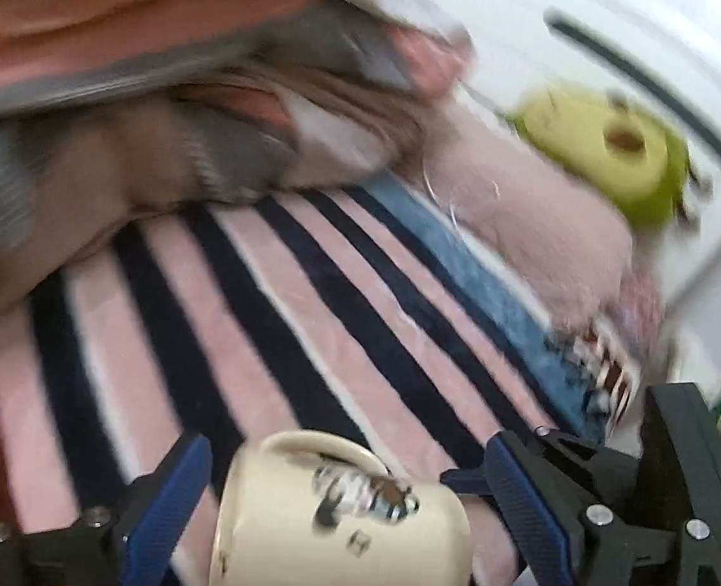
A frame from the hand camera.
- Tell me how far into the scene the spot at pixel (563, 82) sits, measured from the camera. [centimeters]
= 71.6
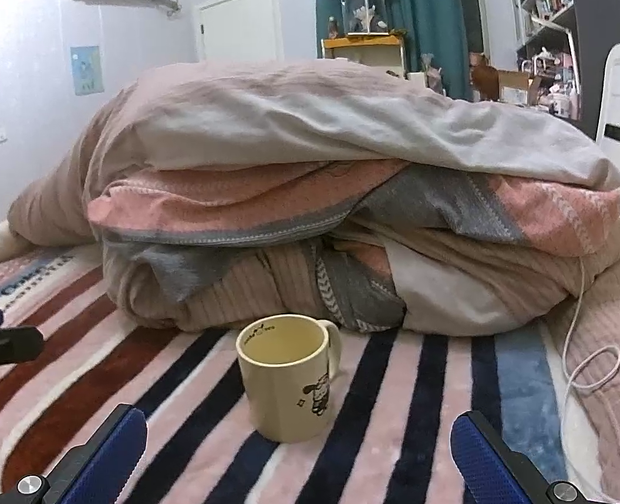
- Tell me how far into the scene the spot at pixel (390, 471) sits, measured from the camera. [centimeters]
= 25.2
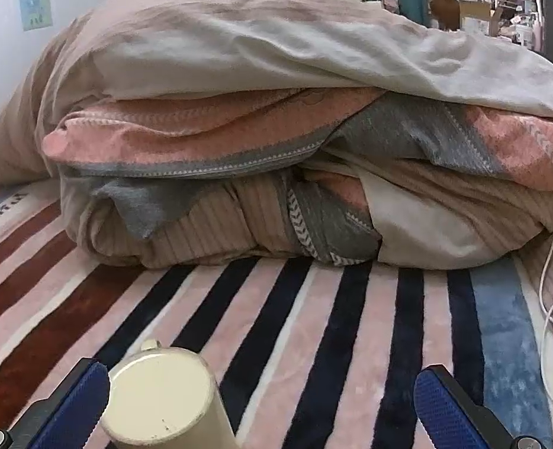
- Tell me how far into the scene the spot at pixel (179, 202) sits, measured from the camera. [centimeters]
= 41.8
